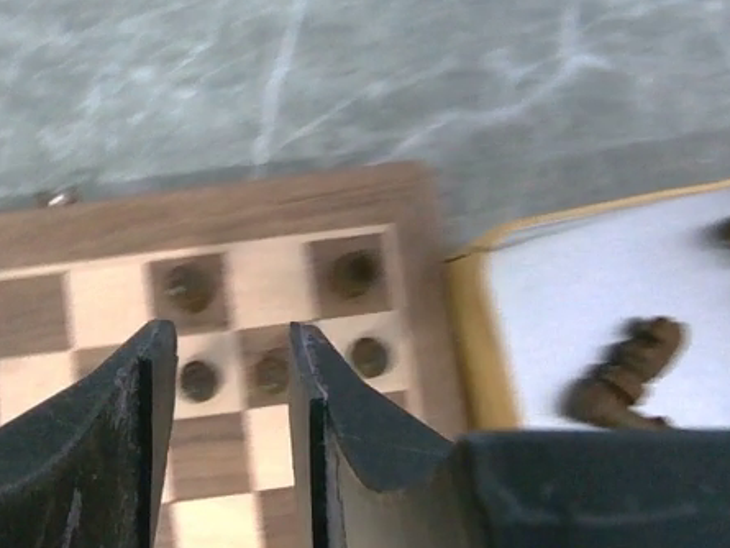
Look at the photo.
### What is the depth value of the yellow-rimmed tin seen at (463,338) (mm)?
279 mm

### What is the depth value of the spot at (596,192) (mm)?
322 mm

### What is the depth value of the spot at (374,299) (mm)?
276 mm

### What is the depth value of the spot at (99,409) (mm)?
96 mm

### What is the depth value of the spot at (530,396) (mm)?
306 mm

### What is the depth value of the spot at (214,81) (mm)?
298 mm

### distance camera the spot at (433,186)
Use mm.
284 mm

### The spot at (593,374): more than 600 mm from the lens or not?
No

